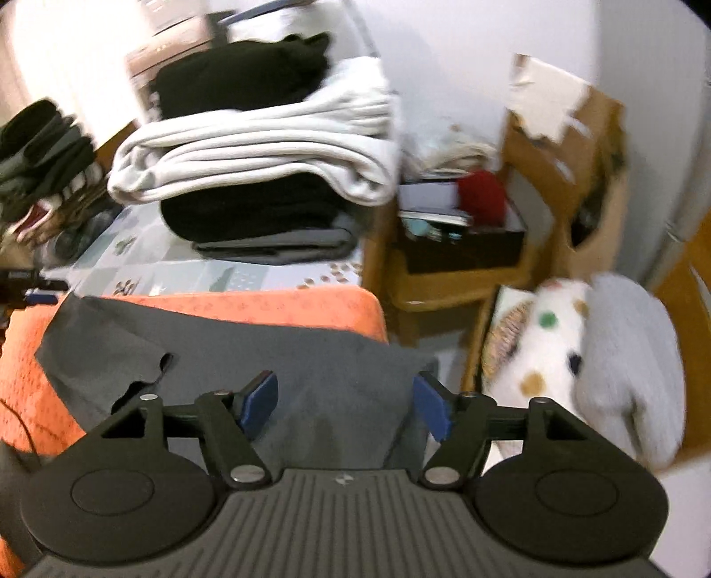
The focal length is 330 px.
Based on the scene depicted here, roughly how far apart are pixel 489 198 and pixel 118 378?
81.3 centimetres

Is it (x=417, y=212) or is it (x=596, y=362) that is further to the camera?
(x=417, y=212)

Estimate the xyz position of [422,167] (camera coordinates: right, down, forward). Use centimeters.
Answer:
(20.3, -35.1, 81.8)

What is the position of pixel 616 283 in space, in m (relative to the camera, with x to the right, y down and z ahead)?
(0.432, -0.024, 0.399)

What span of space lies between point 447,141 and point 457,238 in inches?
13.05

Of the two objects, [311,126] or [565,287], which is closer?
[311,126]

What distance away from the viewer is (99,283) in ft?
1.441

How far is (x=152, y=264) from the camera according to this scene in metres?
0.433

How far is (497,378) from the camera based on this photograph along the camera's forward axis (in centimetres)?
46.1

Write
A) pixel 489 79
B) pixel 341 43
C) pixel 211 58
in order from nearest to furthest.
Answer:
pixel 211 58
pixel 341 43
pixel 489 79

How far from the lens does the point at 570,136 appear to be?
0.544 metres

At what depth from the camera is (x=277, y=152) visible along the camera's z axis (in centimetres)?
29.1

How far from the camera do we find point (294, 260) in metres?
0.365

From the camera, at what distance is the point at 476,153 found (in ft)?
2.464

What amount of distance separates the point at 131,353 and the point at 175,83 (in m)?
0.313

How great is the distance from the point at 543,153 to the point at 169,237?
0.836 meters

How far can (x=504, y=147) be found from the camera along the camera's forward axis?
0.816 metres

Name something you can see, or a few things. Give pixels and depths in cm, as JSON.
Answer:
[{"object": "orange mat", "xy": [267, 307], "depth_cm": 33.3}, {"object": "cushion", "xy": [622, 369], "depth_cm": 29.4}, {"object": "dark grey garment", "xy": [285, 356], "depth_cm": 26.8}]
